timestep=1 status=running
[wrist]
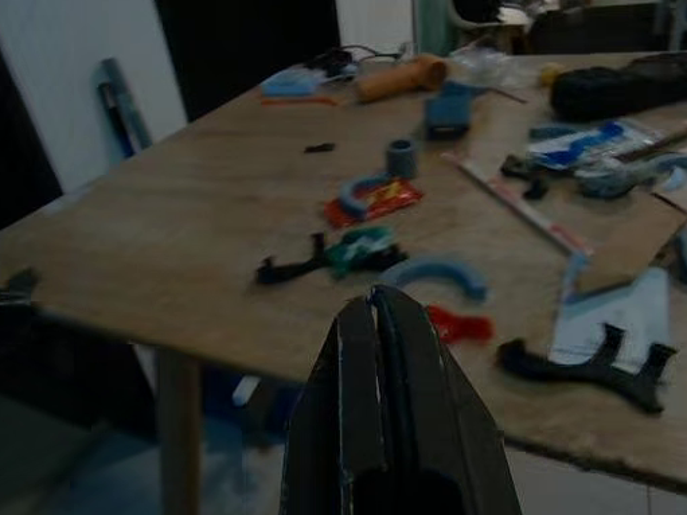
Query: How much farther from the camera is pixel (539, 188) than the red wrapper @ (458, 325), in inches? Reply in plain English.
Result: Pixel (539, 188) is farther by 5.2in.
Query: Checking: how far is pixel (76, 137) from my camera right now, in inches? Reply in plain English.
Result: 34.5in from the camera.
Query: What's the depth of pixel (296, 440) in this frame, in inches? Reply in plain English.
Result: The camera is 2.9in from pixel (296, 440).
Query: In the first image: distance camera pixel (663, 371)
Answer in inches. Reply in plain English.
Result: It's about 11.9in away.
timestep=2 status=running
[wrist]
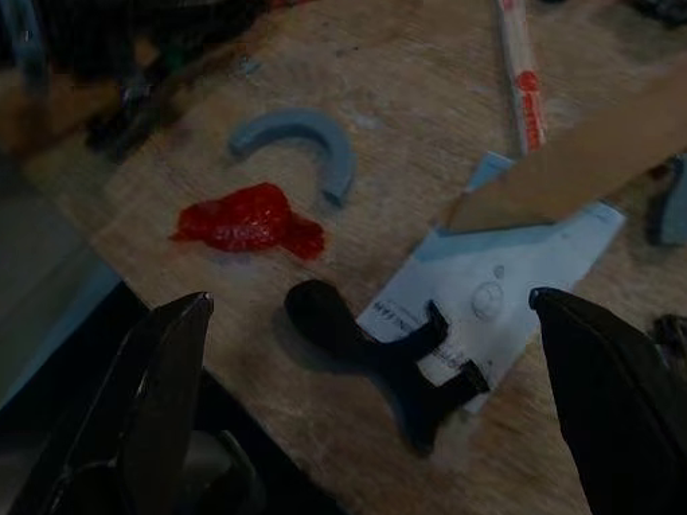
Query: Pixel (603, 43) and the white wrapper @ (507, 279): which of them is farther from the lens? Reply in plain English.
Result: That's pixel (603, 43).
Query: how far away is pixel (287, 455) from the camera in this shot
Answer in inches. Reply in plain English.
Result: 7.5in.
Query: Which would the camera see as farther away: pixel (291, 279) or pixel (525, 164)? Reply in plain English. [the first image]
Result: Pixel (525, 164) is the more distant one.
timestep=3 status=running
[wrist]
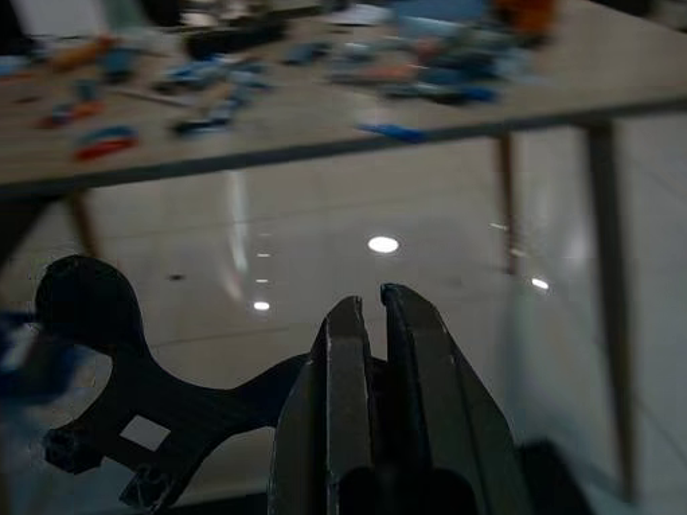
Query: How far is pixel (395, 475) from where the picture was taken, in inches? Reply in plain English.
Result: 2.9in or so.
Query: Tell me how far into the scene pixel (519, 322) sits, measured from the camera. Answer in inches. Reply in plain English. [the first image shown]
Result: 13.8in from the camera.
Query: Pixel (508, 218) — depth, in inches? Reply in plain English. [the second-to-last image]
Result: The camera is 7.7in from pixel (508, 218).
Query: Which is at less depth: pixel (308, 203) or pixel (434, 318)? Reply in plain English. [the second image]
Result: It's pixel (434, 318).
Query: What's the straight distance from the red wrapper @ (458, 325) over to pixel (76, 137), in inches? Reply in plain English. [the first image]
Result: roughly 30.3in
